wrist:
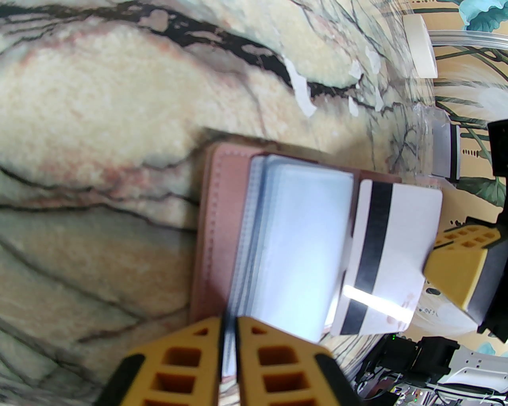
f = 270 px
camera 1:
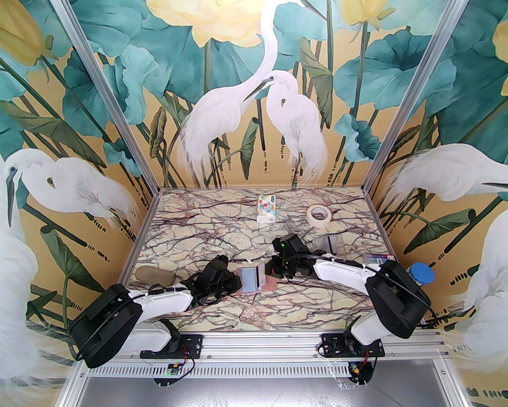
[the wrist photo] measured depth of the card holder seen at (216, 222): 8.1 cm
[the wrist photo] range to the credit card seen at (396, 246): 11.8 cm
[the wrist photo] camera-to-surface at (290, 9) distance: 10.2 cm
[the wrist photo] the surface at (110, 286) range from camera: 6.9 cm
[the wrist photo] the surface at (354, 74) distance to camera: 14.7 cm
